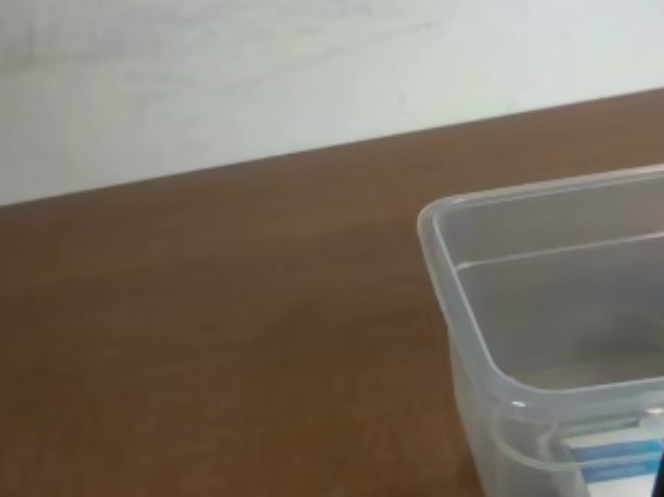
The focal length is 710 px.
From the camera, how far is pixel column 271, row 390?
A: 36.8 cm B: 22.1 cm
A
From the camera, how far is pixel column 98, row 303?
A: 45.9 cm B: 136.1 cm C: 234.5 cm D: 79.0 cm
A
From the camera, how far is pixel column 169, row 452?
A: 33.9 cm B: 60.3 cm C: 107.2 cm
A
